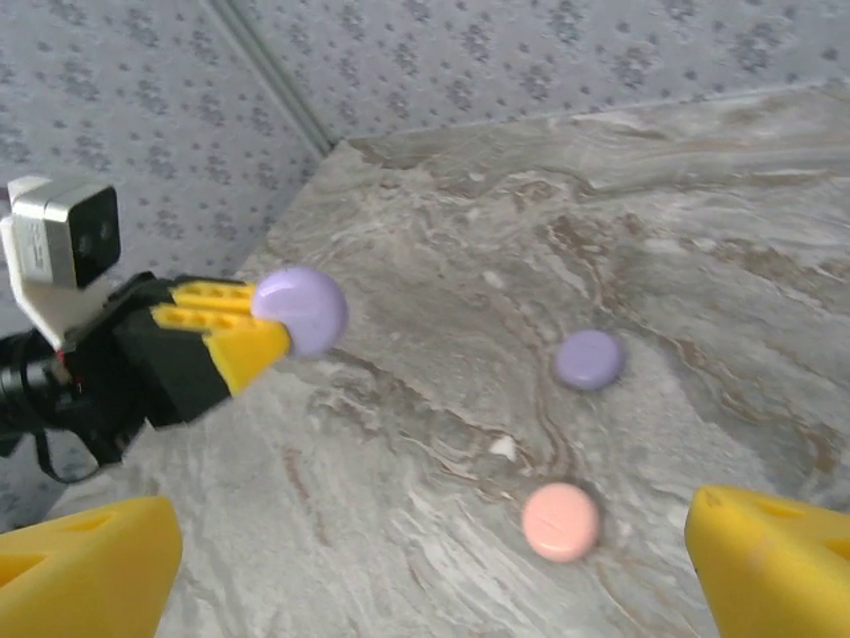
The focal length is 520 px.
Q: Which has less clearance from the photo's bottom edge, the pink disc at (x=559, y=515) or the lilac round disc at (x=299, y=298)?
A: the pink disc
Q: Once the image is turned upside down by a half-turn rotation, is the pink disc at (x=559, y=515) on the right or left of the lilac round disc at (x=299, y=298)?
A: left
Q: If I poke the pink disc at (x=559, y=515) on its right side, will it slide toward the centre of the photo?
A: yes
